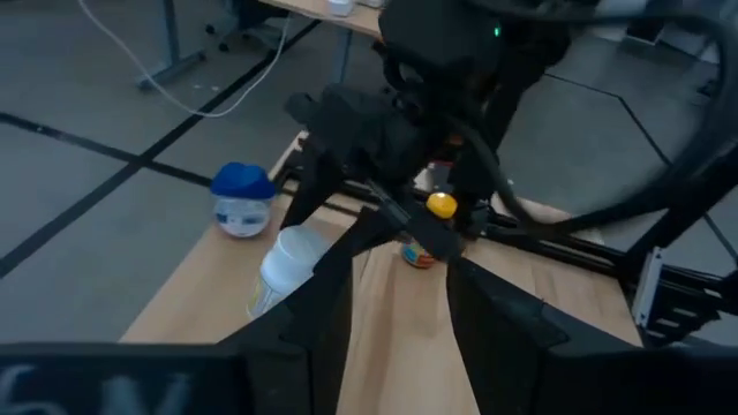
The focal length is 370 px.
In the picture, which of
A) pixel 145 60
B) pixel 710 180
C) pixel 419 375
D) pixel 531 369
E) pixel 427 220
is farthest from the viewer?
pixel 145 60

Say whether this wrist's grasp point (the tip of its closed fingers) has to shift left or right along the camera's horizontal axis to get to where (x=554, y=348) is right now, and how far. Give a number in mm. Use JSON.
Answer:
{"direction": "right", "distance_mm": 19}

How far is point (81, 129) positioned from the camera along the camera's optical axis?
2006 millimetres

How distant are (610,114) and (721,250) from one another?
2034 millimetres

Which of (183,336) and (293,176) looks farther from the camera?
(293,176)

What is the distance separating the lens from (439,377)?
0.537 meters

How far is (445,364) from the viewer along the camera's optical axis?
553 millimetres

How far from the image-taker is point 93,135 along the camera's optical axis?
1996mm

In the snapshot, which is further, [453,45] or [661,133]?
[661,133]

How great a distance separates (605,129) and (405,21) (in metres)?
4.257

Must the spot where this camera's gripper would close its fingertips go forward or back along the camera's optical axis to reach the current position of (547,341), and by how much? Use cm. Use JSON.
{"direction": "back", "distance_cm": 4.9}

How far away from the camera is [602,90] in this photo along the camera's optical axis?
4558mm

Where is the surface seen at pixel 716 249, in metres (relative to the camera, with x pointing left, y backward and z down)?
(-2.329, -2.493, 0.260)

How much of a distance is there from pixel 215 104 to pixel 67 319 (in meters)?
1.623

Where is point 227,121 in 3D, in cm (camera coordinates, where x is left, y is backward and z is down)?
(91.0, -235.5, -56.6)

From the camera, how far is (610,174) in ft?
9.847

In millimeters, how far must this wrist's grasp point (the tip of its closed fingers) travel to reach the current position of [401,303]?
525

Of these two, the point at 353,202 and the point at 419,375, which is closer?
the point at 419,375

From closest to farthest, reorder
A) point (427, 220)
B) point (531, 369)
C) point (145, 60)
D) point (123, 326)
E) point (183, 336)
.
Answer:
point (531, 369) → point (427, 220) → point (183, 336) → point (123, 326) → point (145, 60)

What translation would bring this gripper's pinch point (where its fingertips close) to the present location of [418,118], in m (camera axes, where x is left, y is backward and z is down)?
(-0.021, -0.144, -0.082)

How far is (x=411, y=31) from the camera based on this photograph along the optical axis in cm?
19.7

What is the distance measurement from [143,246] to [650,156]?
13.442 ft

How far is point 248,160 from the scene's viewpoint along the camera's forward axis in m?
2.125

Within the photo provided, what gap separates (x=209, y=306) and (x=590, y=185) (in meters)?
3.047

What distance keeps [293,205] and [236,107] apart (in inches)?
96.15

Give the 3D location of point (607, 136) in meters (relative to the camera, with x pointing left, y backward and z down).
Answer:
(-2.276, -3.578, -0.720)

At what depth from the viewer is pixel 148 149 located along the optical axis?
6.594 ft
